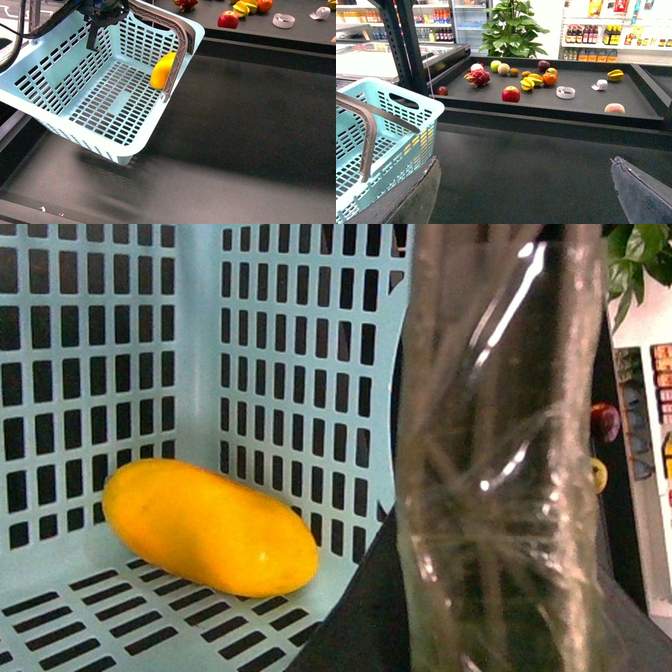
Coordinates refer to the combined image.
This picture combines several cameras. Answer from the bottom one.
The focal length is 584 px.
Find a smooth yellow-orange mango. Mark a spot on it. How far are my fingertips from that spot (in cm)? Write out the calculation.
Where the fingertips would meet: at (467, 471), depth ≈ 10.2 cm
Smooth yellow-orange mango: at (207, 525), depth ≈ 30.0 cm
Ahead = object depth − fingertip depth = 30.0 − 10.2 = 19.8 cm
Right of the fingertips ≈ -11.4 cm
Down from the fingertips ≈ 6.4 cm
Distance = √(ahead² + right² + down²) = √(19.8² + (-11.4)² + 6.4²) = 23.7 cm
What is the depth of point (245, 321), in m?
0.341
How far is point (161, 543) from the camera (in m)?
0.302
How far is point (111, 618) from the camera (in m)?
0.286
